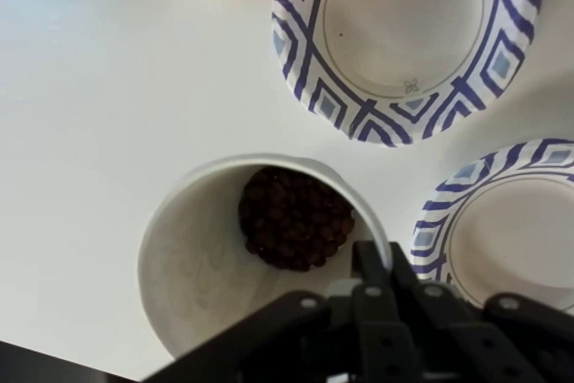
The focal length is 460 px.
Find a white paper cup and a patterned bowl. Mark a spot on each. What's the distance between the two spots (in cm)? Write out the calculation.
White paper cup: pixel (208, 283), depth ~ 19.9 cm
Patterned bowl: pixel (397, 64), depth ~ 30.4 cm
Difference in the image plane ~ 16.9 cm
Depth difference = 30.4 - 19.9 = 10.5 cm
Distance = sqrt(difference in the image plane**2 + depth difference**2) = sqrt(16.9**2 + 10.5**2) = 19.9 cm
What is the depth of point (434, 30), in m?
0.291
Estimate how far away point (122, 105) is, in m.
0.375
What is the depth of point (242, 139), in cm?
35.3
